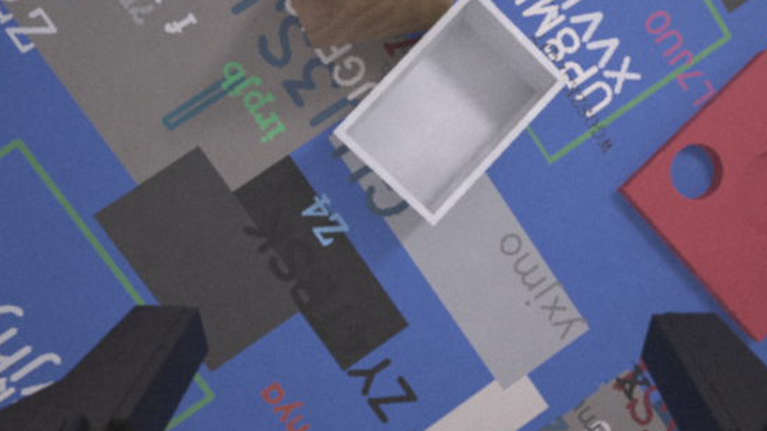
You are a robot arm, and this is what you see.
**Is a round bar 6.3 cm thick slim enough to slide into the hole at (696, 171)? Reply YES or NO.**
NO

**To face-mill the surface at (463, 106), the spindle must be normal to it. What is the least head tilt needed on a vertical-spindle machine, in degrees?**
Around 0 degrees

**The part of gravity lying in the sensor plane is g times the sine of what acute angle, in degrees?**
Around 4 degrees

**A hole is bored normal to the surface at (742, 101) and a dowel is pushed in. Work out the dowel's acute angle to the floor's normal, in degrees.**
Around 0 degrees

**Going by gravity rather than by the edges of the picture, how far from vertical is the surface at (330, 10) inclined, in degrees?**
Around 0 degrees

